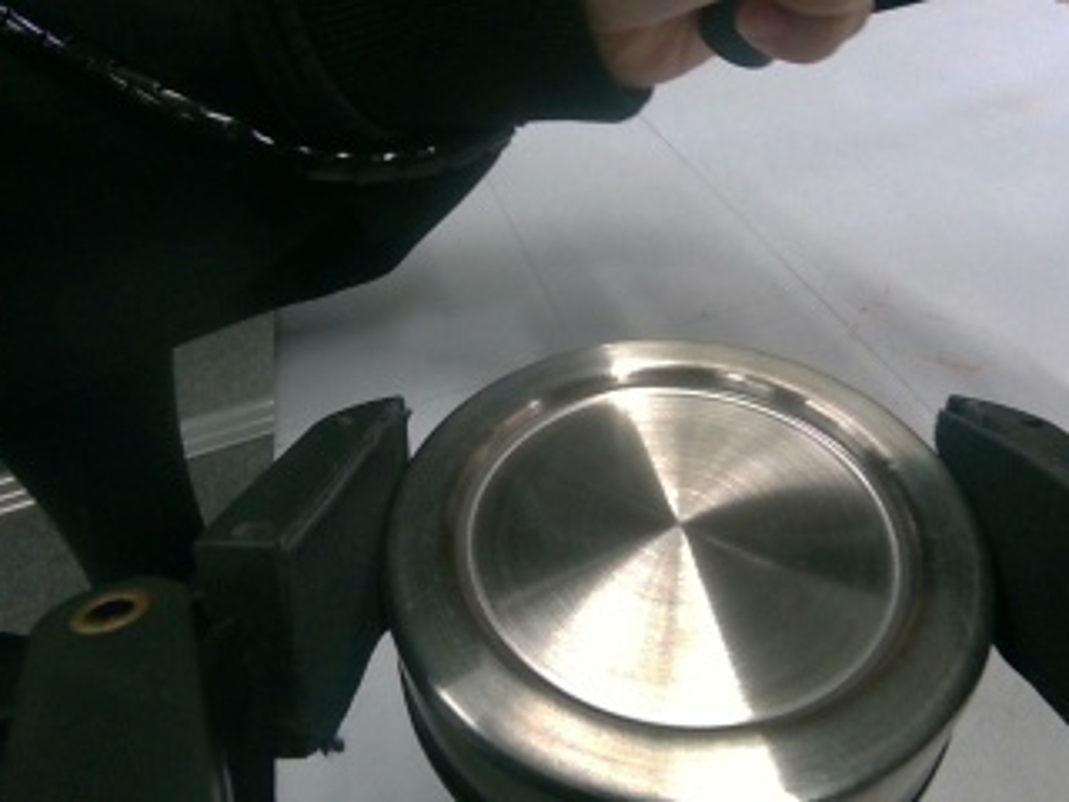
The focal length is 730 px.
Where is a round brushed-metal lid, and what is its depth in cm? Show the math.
Location: (689, 579)
Endpoints: (389, 571), (980, 571)
Apparent size = 980 - 389 = 591 px
Actual size ≈ 6.4 cm
Distance from the camera = focal length * actual size / apparent size = 730 * 6.4 / 591 = 7.9 cm
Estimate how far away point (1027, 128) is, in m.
0.350
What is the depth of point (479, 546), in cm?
8.1
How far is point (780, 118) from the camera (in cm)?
38.3
